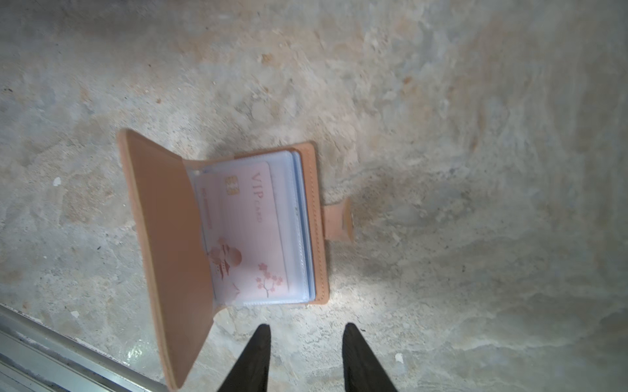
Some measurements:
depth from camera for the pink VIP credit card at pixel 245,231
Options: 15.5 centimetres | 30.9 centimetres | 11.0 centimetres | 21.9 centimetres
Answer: 15.5 centimetres
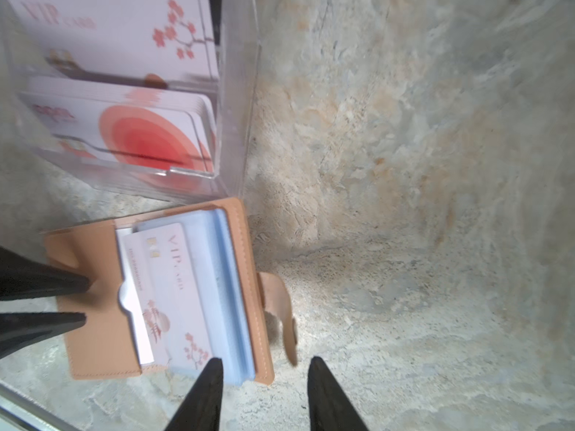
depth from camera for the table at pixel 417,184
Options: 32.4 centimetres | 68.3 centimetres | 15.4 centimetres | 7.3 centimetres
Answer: 15.4 centimetres
